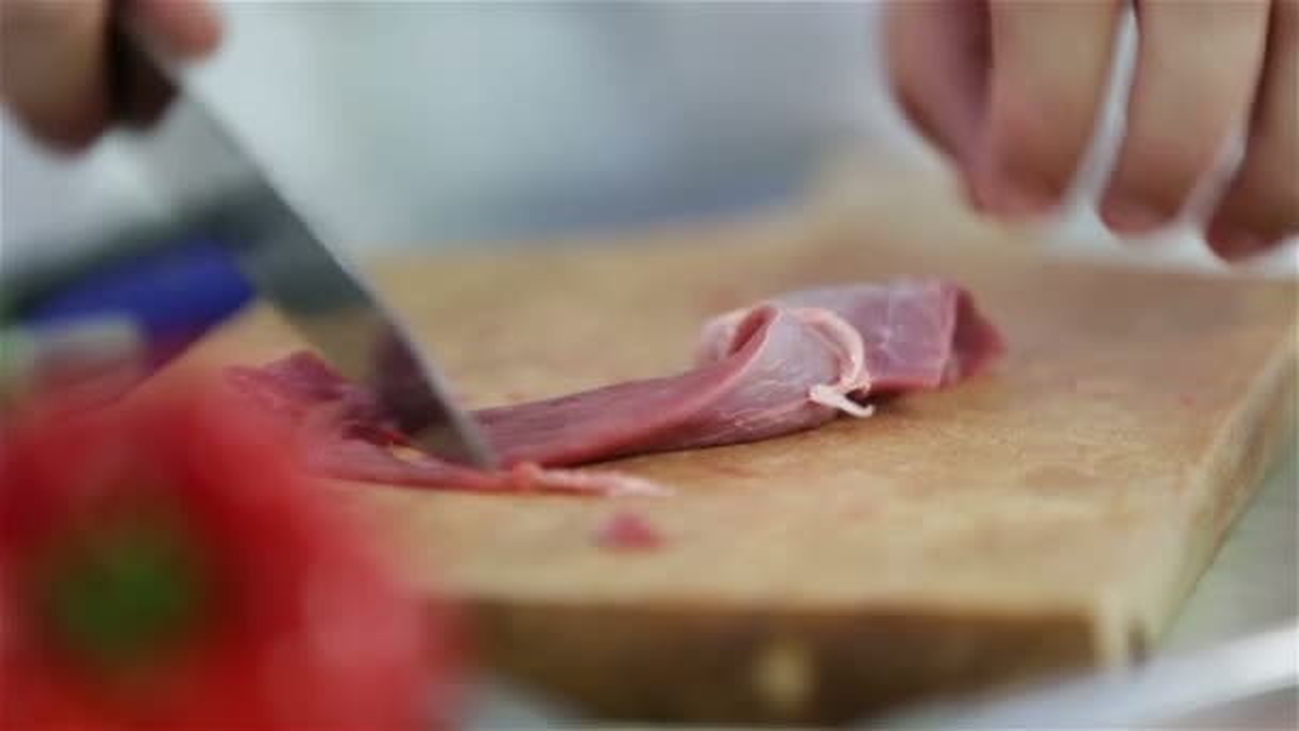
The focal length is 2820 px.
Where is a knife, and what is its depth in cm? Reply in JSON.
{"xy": [280, 249], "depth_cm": 56.3}
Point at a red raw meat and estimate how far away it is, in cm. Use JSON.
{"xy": [680, 409], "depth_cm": 55.5}
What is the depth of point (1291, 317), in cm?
65.9
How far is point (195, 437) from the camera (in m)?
0.41
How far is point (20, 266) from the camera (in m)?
0.80
